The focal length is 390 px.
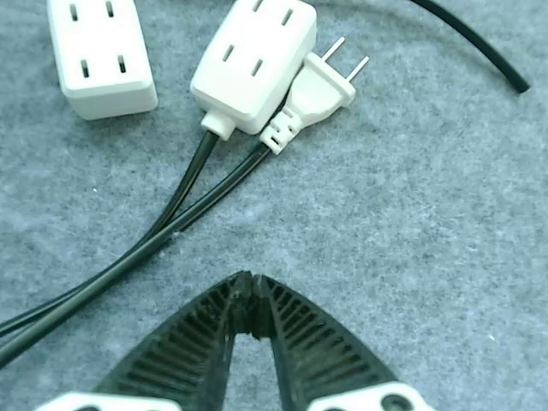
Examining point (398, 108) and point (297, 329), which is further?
point (398, 108)

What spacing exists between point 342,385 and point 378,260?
0.276ft

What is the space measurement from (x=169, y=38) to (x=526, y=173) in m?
0.169

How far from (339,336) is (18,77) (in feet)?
0.536

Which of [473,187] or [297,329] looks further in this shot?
[473,187]

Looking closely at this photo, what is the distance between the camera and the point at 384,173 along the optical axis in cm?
16.8

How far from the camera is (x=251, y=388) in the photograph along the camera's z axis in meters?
0.149

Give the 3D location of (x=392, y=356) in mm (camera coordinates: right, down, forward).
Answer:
(43, 60, 154)

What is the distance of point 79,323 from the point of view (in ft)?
0.478

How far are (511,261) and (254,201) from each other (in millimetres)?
113

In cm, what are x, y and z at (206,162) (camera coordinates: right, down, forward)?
(-3.3, -1.8, 16.2)

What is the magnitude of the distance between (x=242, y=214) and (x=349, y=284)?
5.3 centimetres

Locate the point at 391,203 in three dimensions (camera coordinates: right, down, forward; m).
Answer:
(0.046, -0.001, 0.166)

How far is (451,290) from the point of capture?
0.161m

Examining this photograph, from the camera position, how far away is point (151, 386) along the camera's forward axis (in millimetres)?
82

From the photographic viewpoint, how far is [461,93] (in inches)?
7.01

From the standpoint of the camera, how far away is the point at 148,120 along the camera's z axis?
0.163 m

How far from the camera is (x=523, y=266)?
0.167 meters

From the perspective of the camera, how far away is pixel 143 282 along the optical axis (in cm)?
15.1

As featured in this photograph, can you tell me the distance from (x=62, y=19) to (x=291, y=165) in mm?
104

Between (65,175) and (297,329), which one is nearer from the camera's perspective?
(297,329)
